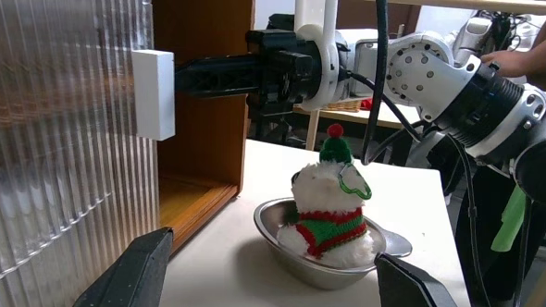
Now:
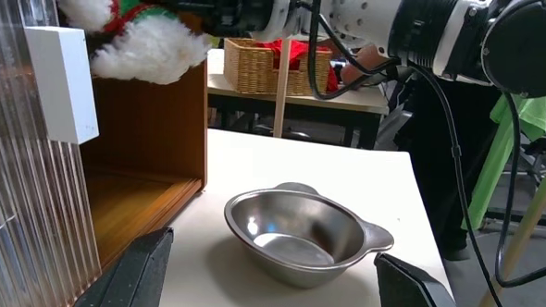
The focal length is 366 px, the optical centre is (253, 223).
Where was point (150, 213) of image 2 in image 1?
[190, 212]
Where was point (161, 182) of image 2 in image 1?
[201, 186]
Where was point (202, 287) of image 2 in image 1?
[233, 280]
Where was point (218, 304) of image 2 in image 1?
[247, 297]
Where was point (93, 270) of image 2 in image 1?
hidden
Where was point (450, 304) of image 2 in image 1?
on the gripper
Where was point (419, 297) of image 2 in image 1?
on the gripper
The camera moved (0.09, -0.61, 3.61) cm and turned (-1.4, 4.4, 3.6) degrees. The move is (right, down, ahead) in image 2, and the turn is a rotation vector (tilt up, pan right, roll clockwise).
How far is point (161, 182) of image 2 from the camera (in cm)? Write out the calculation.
Match in image 1: (201, 186)
Lens distortion: small
Corrected for the turn = (201, 186) rotated by (1.4, -4.4, -3.6) degrees = (169, 181)
Disparity in x = 169 - 161 = 8 px, too small to triangulate
Depth ≈ 42.5 cm
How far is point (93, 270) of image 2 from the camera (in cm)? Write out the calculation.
Match in image 1: hidden, so can't triangulate
Depth ≈ 25.9 cm
